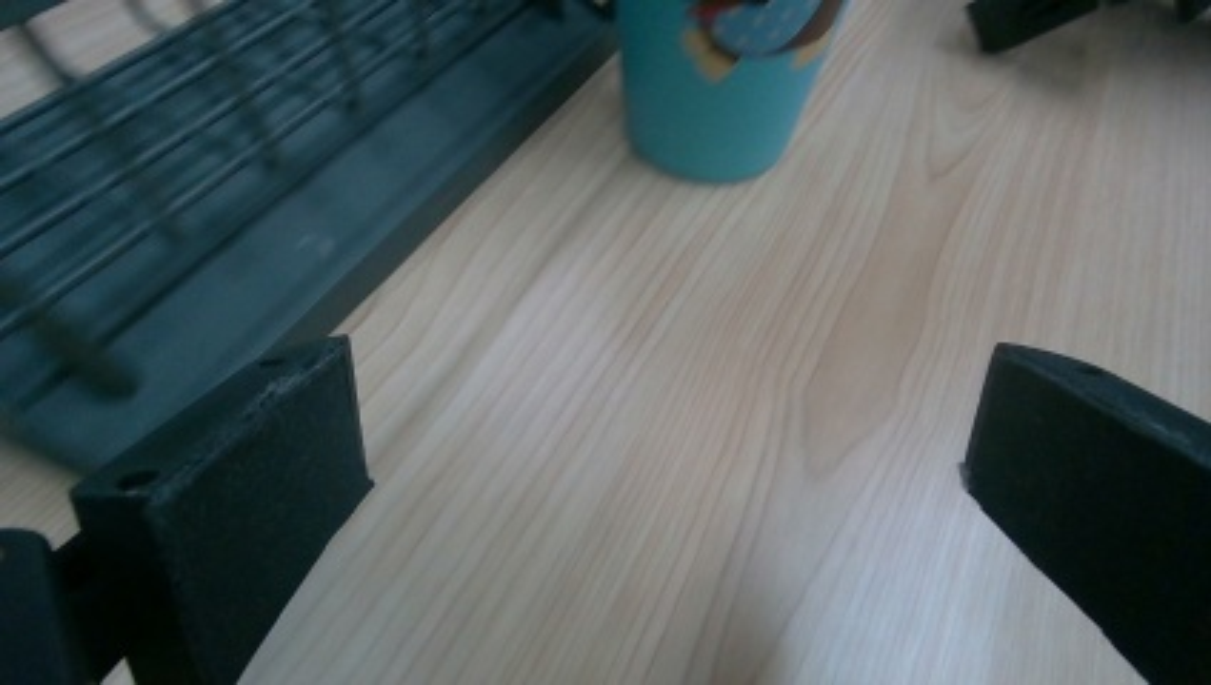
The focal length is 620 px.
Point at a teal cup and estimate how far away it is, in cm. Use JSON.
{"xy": [721, 87], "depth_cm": 17.5}
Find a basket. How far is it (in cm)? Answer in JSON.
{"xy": [212, 215], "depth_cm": 16.7}
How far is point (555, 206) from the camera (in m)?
0.204
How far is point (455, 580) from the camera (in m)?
0.138
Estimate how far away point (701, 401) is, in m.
0.164
